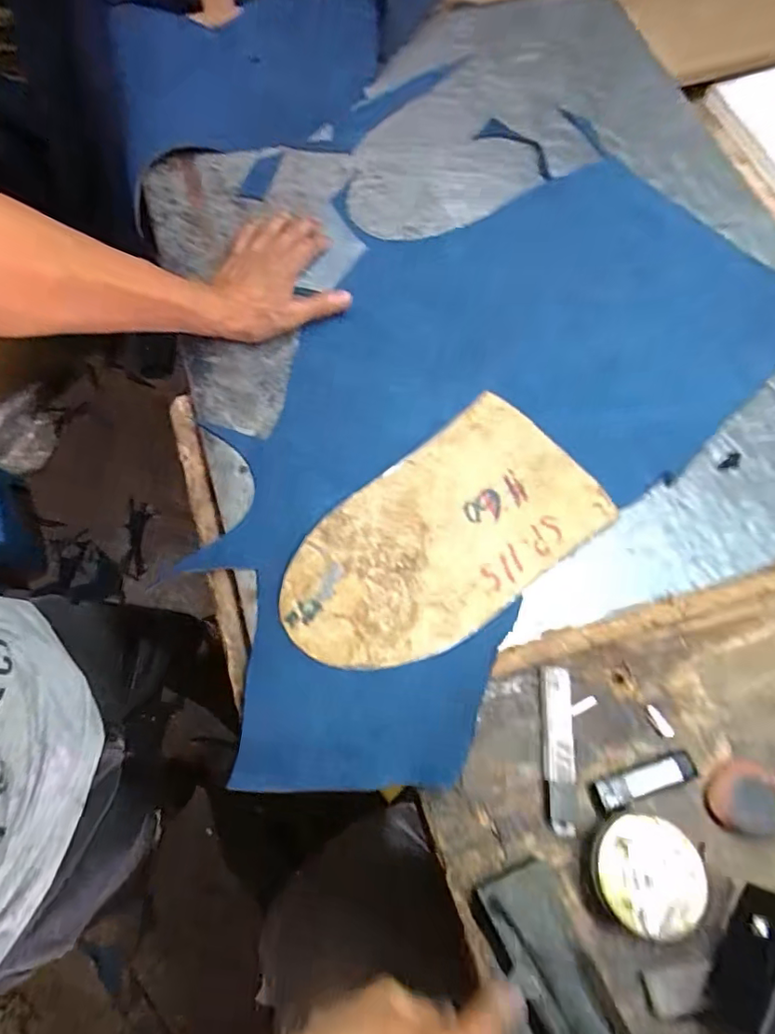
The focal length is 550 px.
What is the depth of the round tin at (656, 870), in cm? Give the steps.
Edge pixels: (649, 815), (649, 941)
Actual size across the line of sight ~ 8.9 cm
Apparent size = 941 - 815 = 126 px
Distance from the camera = focal length * actual size / apparent size = 550 * 8.9 / 126 = 38.8 cm
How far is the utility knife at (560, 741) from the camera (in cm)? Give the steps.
Edge pixels: (553, 666), (564, 838)
Actual size across the line of sight ~ 13.2 cm
Apparent size = sqrt((564 - 553)**2 + (838 - 666)**2) = 172 px
Distance from the camera = focal length * actual size / apparent size = 550 * 13.2 / 172 = 42.2 cm
